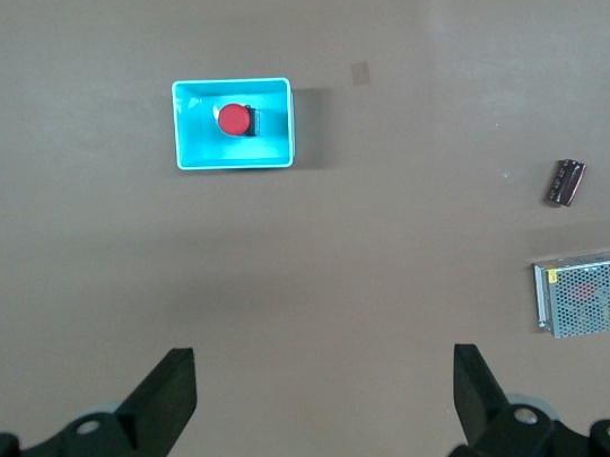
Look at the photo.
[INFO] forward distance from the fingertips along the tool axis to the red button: 37.3 centimetres
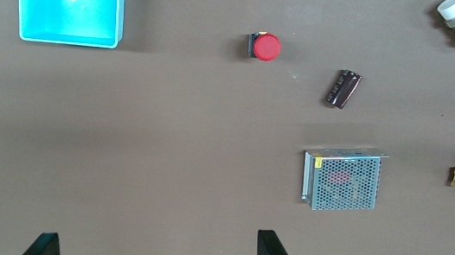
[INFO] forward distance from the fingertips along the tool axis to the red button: 32.2 centimetres
